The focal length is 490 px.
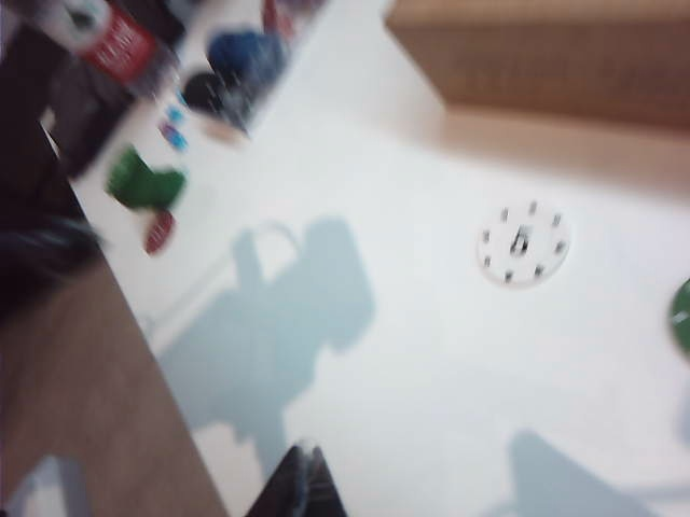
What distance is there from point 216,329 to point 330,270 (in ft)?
0.32

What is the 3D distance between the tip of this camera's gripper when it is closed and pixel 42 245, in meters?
0.10

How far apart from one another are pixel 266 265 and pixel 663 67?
0.757ft

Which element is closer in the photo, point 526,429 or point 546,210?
point 526,429

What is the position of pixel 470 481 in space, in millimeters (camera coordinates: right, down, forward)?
(45, 85, 185)

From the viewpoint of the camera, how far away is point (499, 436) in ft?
0.61

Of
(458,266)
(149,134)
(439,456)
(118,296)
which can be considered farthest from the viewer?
(149,134)

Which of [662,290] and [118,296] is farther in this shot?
[118,296]

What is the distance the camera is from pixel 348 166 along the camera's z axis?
30.3cm

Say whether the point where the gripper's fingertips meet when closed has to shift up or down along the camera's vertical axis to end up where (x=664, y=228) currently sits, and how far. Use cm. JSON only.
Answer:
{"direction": "up", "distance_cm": 4.7}

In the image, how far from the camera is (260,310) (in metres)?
0.30

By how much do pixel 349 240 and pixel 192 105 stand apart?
0.22 m

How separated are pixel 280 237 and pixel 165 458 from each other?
15.3 cm

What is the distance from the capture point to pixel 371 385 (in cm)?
23.0

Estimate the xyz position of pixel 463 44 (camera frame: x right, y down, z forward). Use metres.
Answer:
(0.047, -0.090, 0.209)

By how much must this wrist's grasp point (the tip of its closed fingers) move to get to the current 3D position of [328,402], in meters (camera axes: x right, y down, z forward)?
(-0.002, 0.035, 0.147)

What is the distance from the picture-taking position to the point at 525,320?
7.75 inches

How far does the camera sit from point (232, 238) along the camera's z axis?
35.3 centimetres

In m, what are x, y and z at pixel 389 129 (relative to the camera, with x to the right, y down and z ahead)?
(0.023, -0.076, 0.294)

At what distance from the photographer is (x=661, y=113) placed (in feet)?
0.60

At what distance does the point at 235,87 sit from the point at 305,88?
0.06 metres

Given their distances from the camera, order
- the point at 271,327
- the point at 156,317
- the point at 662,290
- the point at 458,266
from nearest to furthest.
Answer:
the point at 662,290, the point at 458,266, the point at 271,327, the point at 156,317

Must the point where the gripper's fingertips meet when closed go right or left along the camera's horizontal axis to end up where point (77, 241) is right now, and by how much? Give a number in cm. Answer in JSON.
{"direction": "left", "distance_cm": 7.6}

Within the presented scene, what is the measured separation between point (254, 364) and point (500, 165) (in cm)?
17.4

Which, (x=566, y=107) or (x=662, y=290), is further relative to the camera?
(x=566, y=107)

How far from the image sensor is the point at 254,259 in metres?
0.33

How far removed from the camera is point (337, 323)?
0.26 m
